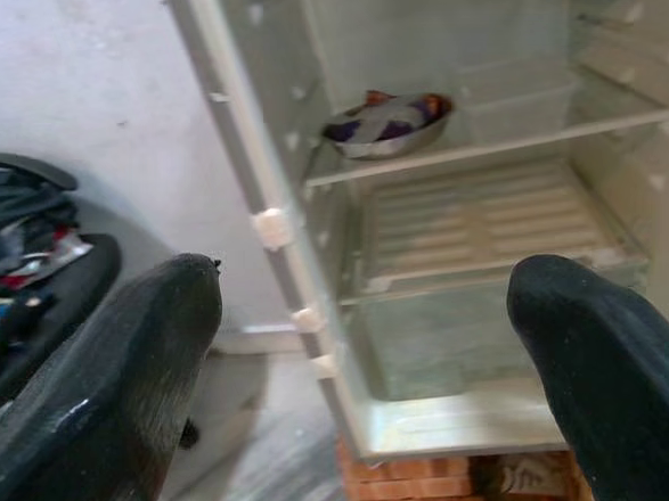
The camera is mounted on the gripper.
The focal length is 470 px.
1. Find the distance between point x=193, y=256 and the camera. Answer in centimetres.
9.5 cm.
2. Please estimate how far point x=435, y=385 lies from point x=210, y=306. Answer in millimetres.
681 mm.
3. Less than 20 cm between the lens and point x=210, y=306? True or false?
True.
